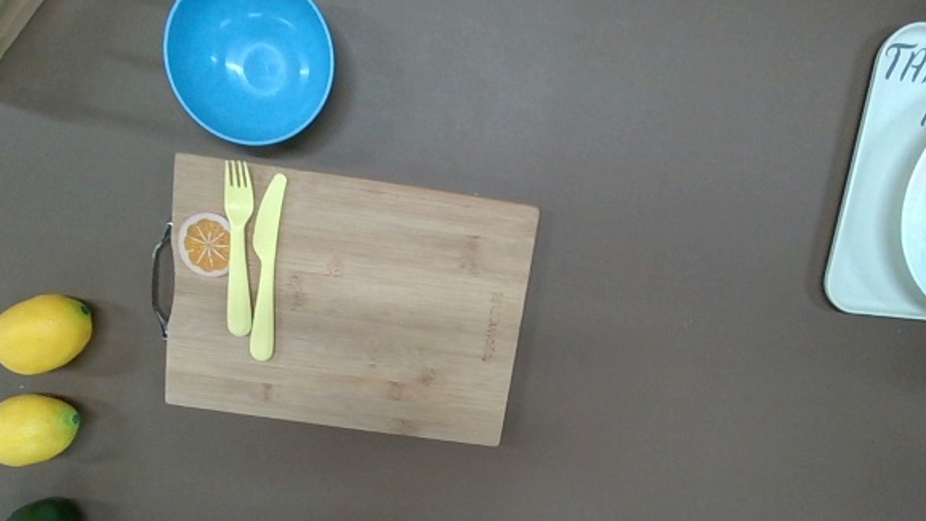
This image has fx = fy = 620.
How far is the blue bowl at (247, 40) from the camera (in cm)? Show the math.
Physical size ≈ 13.4 cm
Opposite edges: (164, 55), (332, 55)
Size in the image = 332 − 164 = 168 px
Distance = focal length × physical size / size in the image = 620 × 13.4 / 168 = 49.5 cm
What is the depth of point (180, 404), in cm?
61.3
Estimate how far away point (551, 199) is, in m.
0.58
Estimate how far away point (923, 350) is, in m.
0.63
